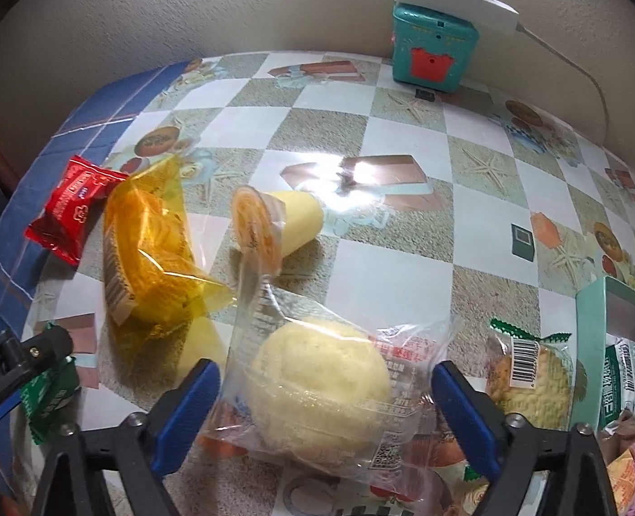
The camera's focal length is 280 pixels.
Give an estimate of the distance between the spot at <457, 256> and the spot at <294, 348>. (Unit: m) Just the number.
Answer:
0.11
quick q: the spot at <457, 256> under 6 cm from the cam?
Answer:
No
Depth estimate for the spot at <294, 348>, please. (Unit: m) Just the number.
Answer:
0.09
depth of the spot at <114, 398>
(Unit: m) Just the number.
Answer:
0.11
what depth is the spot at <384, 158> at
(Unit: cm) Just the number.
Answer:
18
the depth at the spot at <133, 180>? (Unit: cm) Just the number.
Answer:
12
